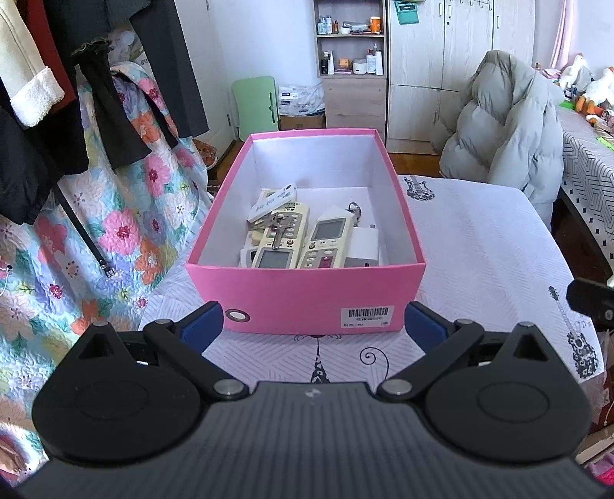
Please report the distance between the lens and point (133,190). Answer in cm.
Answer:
91.4 centimeters.
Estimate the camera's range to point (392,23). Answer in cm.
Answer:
147.0 centimeters.
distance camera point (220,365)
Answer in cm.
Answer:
27.7 centimeters.
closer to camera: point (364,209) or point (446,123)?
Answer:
Point (364,209).
